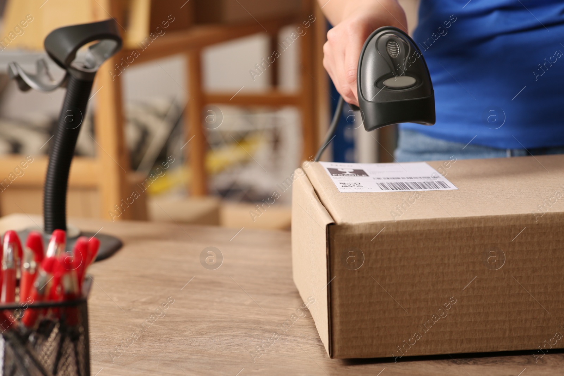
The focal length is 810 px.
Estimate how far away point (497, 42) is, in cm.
84.2
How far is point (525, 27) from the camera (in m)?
0.835
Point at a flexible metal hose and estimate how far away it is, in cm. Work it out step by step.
Position in the image: (63, 153)
Edge pixels: (47, 233), (78, 79)
Size in the image = sqrt((78 - 47)^2 + (233 - 79)^2) = 157 px
Actual size: about 17.0 cm
Distance = focal length * actual size / size in the image = 810 * 17.0 / 157 = 87.7 cm
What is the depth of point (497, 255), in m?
0.627
